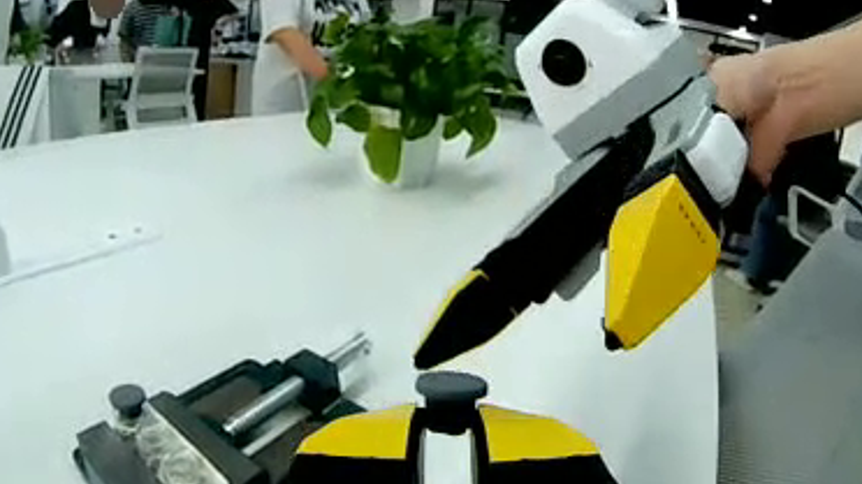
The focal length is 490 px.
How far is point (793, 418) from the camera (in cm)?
24.2
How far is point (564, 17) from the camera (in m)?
0.200
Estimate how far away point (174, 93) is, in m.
2.660
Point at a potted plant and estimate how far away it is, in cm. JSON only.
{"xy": [411, 86], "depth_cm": 73.0}
